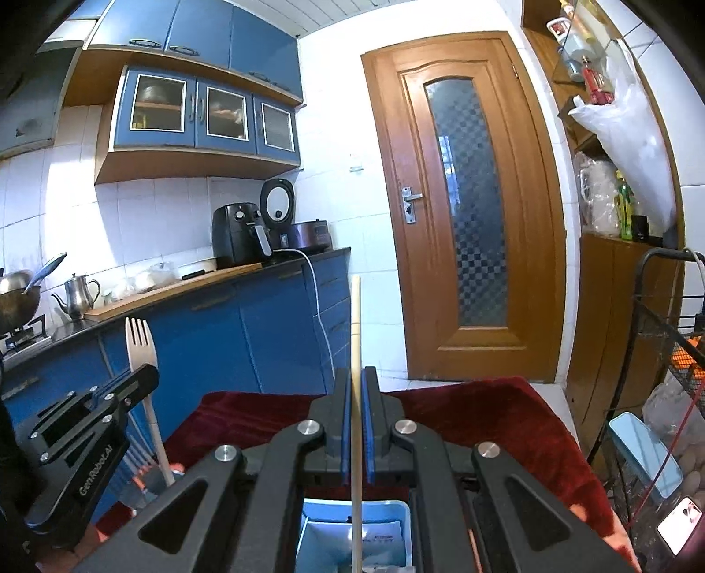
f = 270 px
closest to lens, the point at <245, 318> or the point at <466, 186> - The point at <245, 318>
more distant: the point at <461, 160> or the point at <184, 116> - The point at <461, 160>
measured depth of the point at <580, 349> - 0.85m
